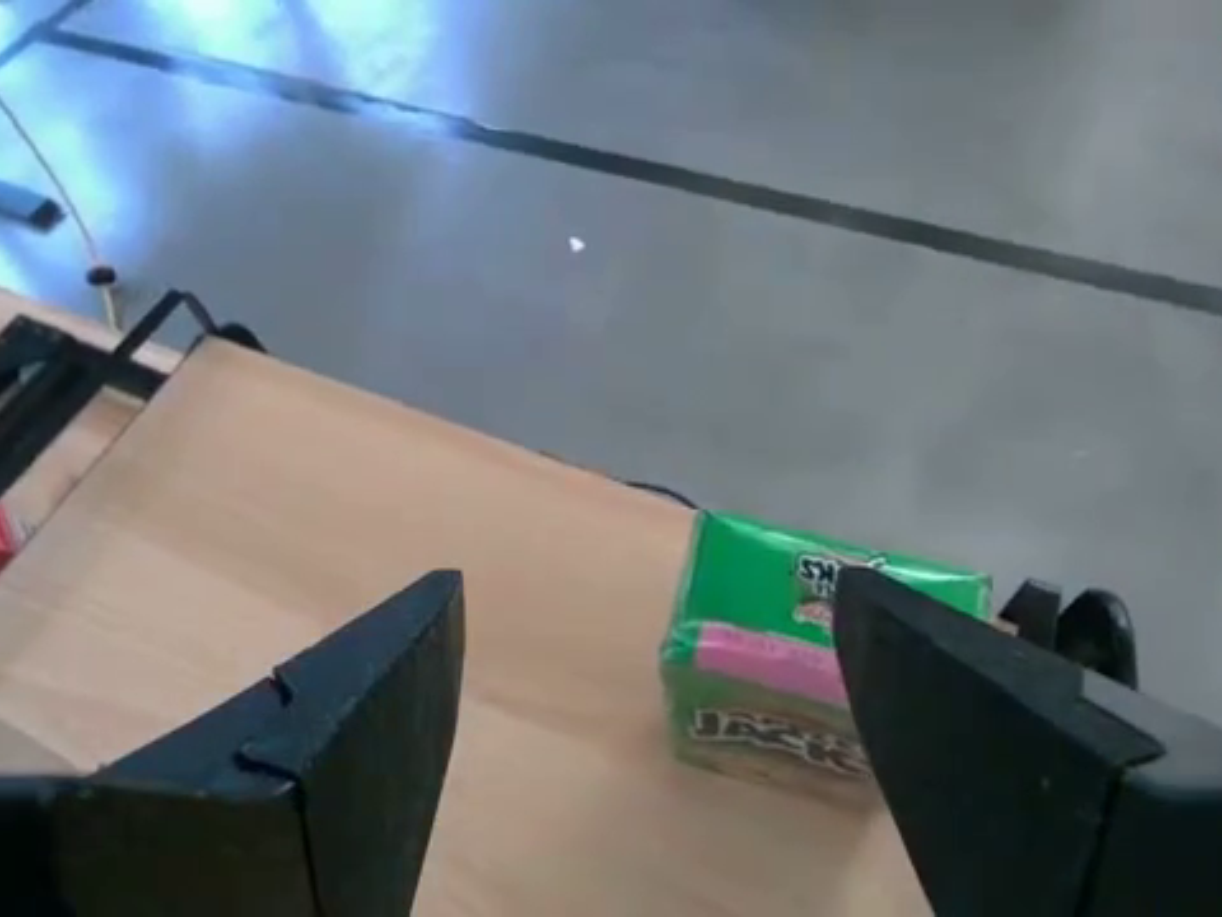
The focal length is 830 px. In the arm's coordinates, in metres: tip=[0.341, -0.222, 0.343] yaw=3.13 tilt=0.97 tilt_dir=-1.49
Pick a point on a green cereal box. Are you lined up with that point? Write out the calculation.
Green cereal box: pixel (759, 722)
Where the gripper would land, going straight down: (699, 860)
Error right in the image ≈ 0.019 m
Error up in the image ≈ 0.020 m
Image right, in the arm's axes = (cos(yaw), sin(yaw)) = (cos(3.13), sin(3.13)) = (-1.000, 0.012)
Image up, in the arm's axes = (-sin(yaw), cos(yaw)) = (-0.012, -1.000)
Move = error right * image right + error up * image up = 0.019 * (-1.000, 0.012) + 0.020 * (-0.012, -1.000) = (-0.019, -0.020) m
New position = tip + move = (0.341, -0.222) + (-0.019, -0.020) = (0.322, -0.242) m
Length of the move = sqrt((-0.019)^2 + (-0.020)^2) = 0.028 m
Lined up (within 0.02 m)? 0.028 >= 0.02, so no
